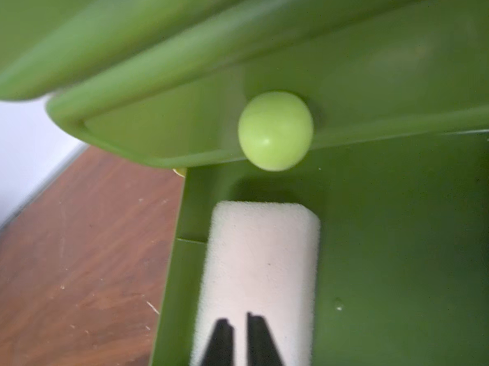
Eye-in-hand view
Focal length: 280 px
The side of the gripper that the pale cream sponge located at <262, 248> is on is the right.
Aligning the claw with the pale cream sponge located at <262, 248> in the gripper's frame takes 0.022 meters to the right and 0.033 meters down.
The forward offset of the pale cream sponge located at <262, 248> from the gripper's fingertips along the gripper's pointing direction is 0.079 meters.
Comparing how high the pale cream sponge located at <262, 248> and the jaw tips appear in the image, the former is higher.
